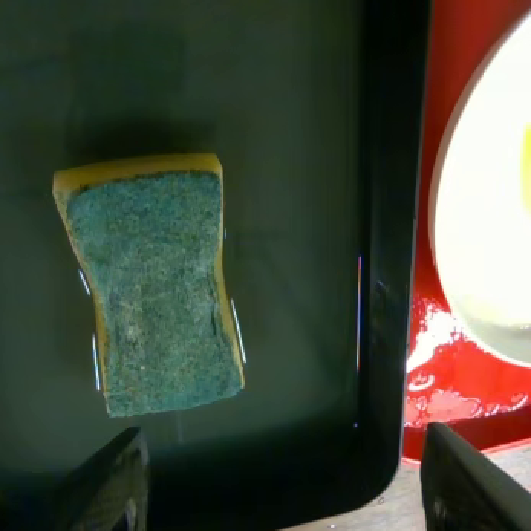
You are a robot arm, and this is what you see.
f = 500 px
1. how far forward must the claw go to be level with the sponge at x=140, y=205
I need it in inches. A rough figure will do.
3 inches
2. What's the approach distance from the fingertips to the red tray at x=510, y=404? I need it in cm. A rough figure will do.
15 centimetres
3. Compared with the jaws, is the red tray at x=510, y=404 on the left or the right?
right
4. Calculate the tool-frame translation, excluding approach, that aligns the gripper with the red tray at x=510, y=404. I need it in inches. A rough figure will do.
right 5 inches, down 5 inches
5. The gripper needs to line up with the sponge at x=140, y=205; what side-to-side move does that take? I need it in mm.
left 48 millimetres
